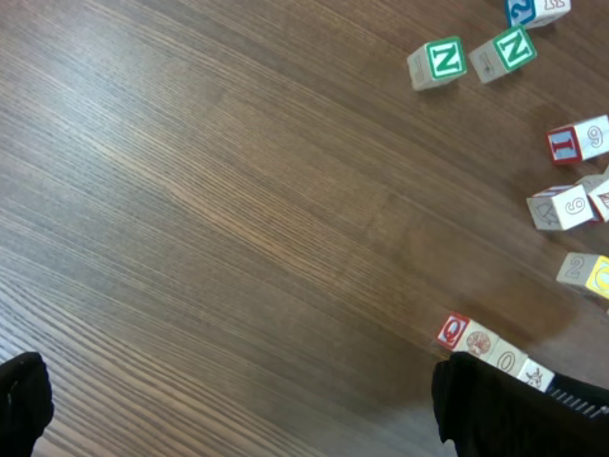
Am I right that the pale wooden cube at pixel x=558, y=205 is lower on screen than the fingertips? no
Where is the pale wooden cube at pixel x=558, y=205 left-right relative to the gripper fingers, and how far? right by 25.5 cm
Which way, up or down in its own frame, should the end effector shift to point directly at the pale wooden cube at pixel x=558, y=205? down
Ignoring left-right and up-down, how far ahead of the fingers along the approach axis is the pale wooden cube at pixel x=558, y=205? 23.8 cm
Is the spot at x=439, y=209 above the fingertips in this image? yes
